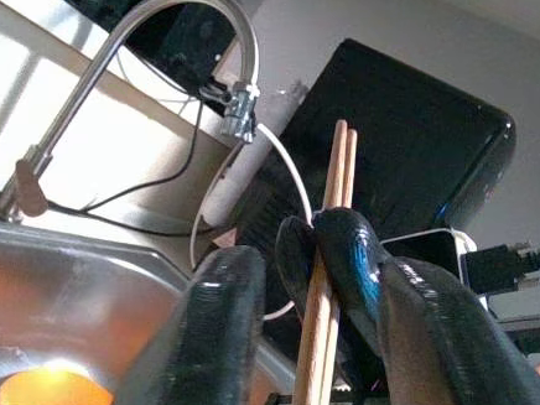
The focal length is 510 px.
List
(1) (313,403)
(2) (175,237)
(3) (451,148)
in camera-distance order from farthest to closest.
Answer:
(2) (175,237) → (3) (451,148) → (1) (313,403)

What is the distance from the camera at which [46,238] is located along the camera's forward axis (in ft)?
1.89

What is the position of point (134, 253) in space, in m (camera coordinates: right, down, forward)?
(-0.194, 0.074, 0.712)

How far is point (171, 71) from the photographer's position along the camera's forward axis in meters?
0.77

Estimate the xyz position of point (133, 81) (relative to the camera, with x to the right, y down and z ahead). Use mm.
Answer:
(-172, -152, 635)

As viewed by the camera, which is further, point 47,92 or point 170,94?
point 170,94

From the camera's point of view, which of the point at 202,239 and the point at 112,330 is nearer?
the point at 112,330

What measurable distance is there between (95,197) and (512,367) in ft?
2.41

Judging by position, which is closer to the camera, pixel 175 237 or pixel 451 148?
pixel 451 148

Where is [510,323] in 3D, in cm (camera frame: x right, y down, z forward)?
(10.5, 5.3, 21.4)

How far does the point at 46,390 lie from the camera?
0.59 m

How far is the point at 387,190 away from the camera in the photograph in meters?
0.71

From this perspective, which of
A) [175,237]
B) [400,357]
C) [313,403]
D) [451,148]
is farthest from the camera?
[175,237]

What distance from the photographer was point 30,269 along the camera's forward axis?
564 mm

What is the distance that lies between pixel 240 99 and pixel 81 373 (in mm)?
433

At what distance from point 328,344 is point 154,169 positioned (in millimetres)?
716

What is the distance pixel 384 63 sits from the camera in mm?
751

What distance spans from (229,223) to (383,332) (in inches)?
27.13

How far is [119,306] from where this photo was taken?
2.183 feet

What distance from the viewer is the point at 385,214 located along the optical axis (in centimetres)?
69.9

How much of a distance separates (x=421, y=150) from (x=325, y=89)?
0.18 meters

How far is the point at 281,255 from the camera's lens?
5.90 inches
